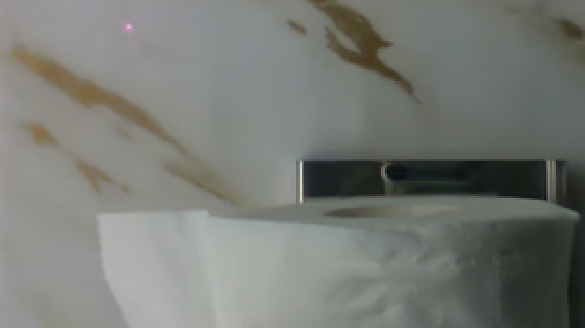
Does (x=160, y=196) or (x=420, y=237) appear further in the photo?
(x=160, y=196)

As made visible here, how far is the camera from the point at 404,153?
343 millimetres

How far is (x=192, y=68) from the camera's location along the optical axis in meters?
0.360

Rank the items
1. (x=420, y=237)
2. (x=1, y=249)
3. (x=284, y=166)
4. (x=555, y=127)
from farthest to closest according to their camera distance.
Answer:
(x=1, y=249) > (x=284, y=166) > (x=555, y=127) > (x=420, y=237)

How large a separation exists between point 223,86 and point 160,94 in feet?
0.081

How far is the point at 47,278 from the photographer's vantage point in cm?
37.1

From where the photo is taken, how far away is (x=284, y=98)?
352 millimetres

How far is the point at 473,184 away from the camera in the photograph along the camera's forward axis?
33.4cm

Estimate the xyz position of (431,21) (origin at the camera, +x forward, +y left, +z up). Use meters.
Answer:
(0.341, -0.052, 0.054)

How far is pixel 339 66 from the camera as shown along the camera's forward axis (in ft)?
1.142

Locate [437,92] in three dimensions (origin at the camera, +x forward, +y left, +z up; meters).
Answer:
(0.340, -0.054, 0.027)

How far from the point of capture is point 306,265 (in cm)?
19.9

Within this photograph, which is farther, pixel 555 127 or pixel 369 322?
pixel 555 127

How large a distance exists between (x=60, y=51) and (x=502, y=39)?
17.1 centimetres

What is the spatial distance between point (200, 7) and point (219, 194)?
0.072m

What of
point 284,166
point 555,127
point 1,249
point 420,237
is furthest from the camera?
point 1,249

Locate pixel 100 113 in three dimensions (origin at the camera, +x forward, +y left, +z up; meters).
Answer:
(0.367, 0.073, 0.020)

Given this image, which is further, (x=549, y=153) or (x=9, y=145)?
(x=9, y=145)

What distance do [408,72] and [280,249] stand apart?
0.158 m

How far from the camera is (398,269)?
0.631ft

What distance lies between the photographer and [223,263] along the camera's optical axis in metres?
0.210

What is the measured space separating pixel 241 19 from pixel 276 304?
17.7 cm

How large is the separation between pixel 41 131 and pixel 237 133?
0.077 m
